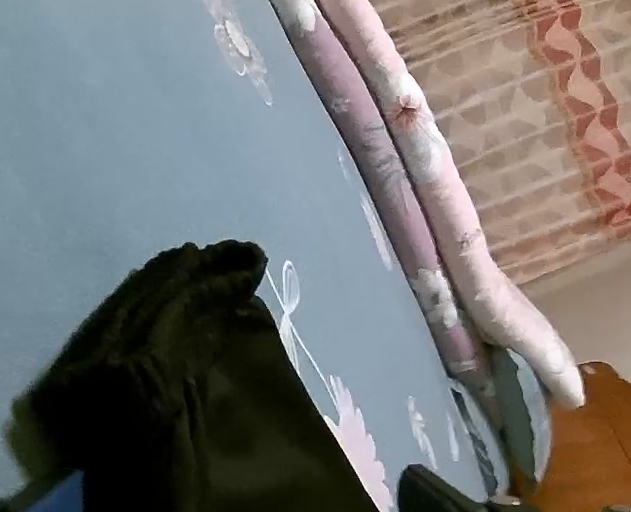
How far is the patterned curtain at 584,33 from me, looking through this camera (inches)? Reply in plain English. Relative to the camera, the patterned curtain at 584,33 sits at a depth of 88.4 in.
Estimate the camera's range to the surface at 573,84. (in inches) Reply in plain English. From where the picture was taken, the surface at 573,84 is about 92.1 in away.
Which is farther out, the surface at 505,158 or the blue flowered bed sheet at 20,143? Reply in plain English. Given the surface at 505,158 and the blue flowered bed sheet at 20,143, the farther one from the lens is the surface at 505,158.
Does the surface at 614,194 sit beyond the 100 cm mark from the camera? yes
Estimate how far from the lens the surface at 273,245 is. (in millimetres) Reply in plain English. The estimated depth of the surface at 273,245 from the camera is 386 mm.
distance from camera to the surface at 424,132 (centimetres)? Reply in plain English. Relative to the camera, the surface at 424,132 sits at a depth of 115.1 cm.
